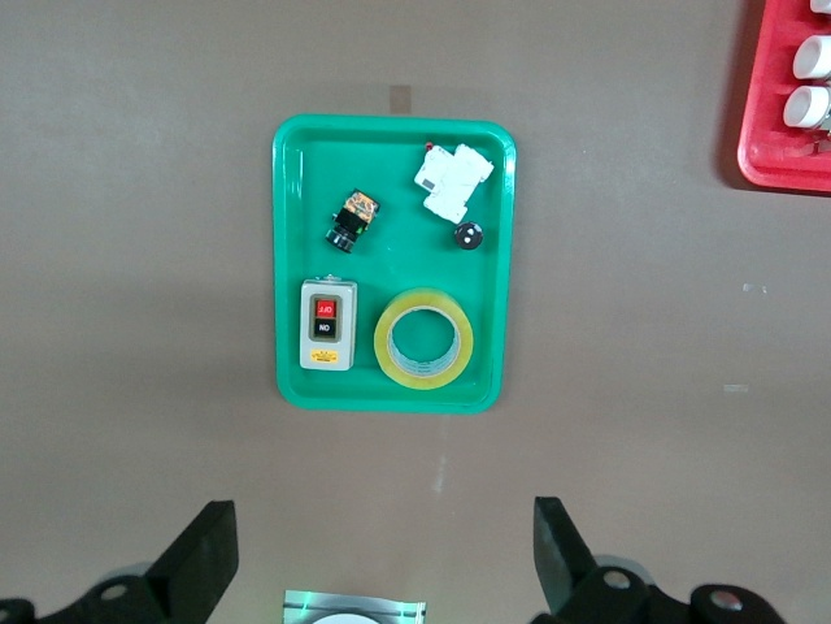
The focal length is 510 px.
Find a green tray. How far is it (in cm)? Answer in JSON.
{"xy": [327, 155], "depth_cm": 56.3}
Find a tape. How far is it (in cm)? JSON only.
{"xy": [420, 376], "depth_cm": 57.2}
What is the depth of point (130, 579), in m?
0.110
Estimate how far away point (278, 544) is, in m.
0.665
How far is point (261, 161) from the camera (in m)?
0.564
